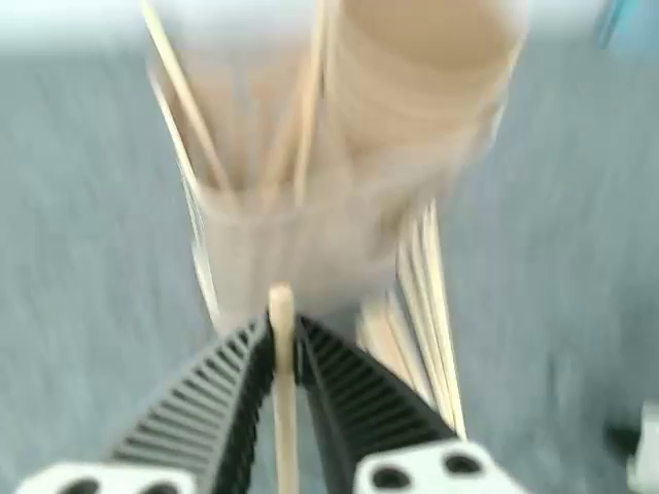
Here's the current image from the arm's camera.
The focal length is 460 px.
### Camera-to-point [47, 252] range (inches)? Round it. Spell it out.
Twelve inches.

### From where this photo was taken, how far away is point [172, 463] (inches)? Round it. Spell it out.
Three inches.

### At what distance from the camera does point [95, 42] appear (inches)? Round it. Spell it out.
Fifteen inches.

### Quick one: depth of point [543, 216] (inches)? Round it. Spell it out.
Thirteen inches.

### At what distance from the camera does point [632, 208] appear (inches)? Round it. Spell it out.
Fourteen inches.

### is the camera less than 30 inches away from point [55, 14]
Yep.

